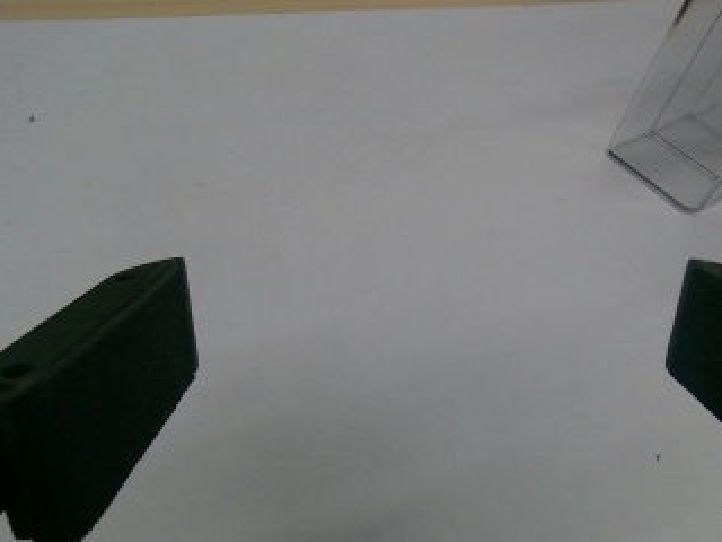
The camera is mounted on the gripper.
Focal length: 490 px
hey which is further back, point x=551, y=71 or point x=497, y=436 point x=551, y=71
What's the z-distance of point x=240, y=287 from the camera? about 0.196 m
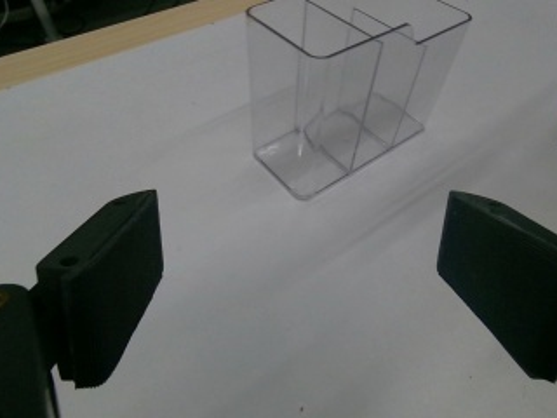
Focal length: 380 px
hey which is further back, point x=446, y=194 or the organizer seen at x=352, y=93 point x=446, y=194
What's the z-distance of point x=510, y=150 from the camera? about 0.280 m
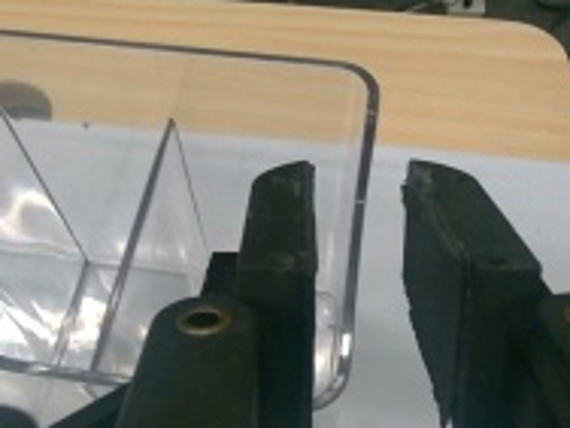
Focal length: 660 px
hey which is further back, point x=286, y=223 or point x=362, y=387 point x=362, y=387
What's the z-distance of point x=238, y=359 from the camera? about 0.065 m
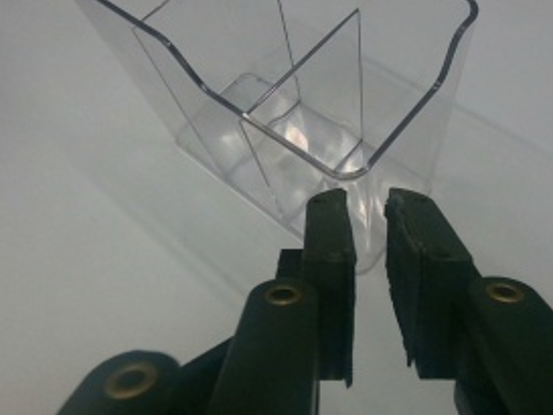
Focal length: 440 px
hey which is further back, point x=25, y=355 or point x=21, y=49 point x=21, y=49
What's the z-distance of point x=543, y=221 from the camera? about 0.181 m
